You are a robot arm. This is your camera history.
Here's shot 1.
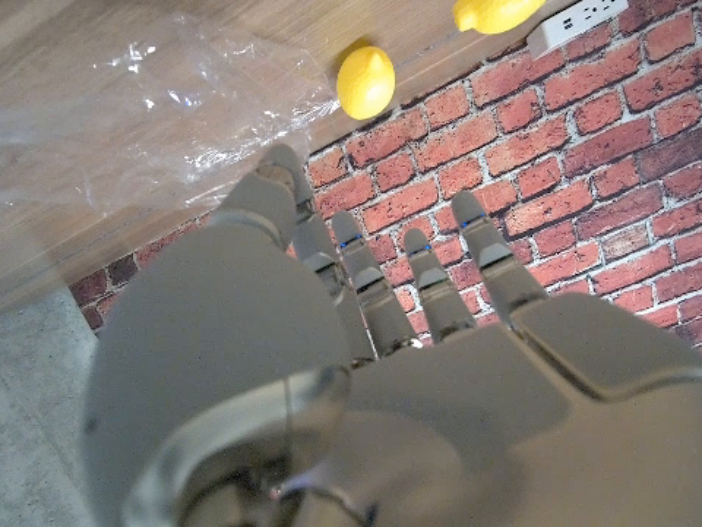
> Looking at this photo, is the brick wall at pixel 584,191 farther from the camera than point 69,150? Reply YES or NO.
YES
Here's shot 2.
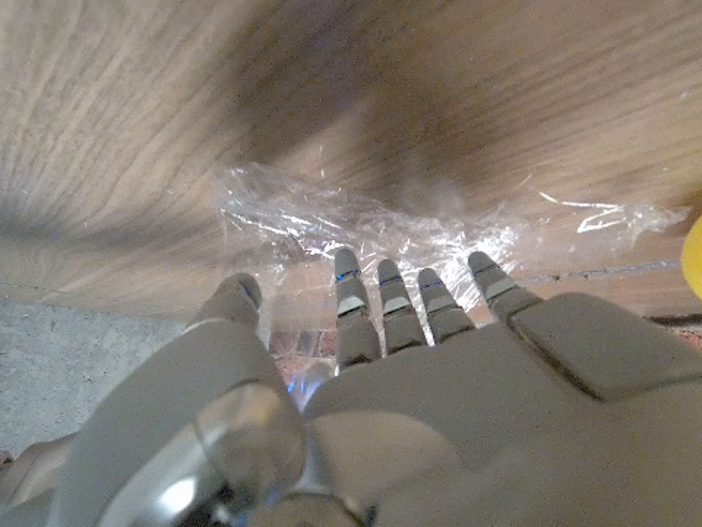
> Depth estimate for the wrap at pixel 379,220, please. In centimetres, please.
17.5
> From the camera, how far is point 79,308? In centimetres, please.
69.0
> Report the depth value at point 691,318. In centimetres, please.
41.8
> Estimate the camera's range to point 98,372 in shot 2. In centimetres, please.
73.0
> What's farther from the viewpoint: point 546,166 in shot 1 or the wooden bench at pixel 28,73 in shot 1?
point 546,166 in shot 1
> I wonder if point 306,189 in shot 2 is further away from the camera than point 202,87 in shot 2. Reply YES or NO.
YES
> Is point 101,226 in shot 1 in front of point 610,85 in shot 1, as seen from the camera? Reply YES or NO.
YES
